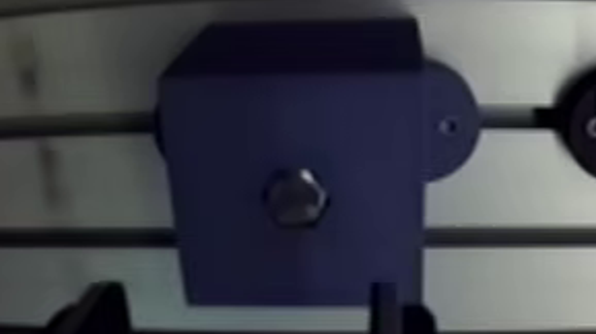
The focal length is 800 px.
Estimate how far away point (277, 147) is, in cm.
21.9
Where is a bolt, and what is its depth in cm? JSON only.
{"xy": [298, 196], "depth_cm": 22.5}
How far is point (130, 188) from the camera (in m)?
0.30
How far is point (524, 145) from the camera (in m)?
0.29
